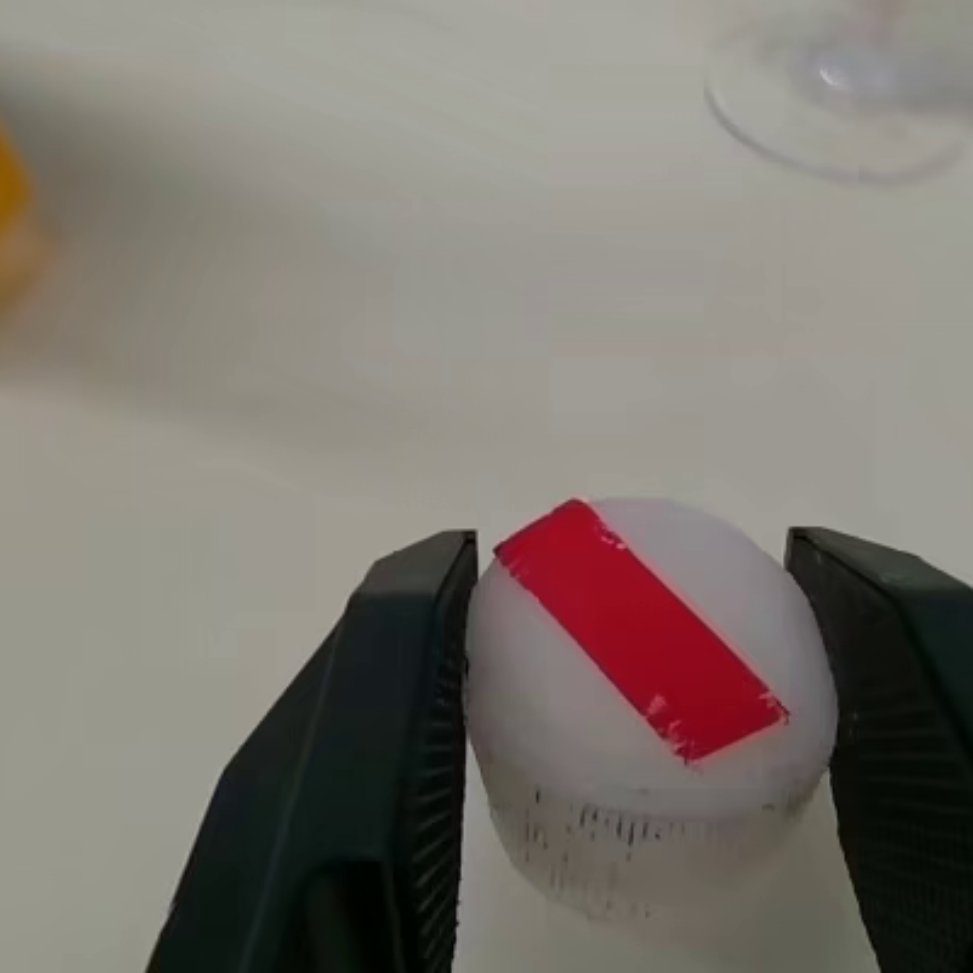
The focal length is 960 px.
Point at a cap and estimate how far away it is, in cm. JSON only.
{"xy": [646, 704], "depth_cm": 7.6}
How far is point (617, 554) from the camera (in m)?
0.09
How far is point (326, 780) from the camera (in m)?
0.06
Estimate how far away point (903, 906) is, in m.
0.07
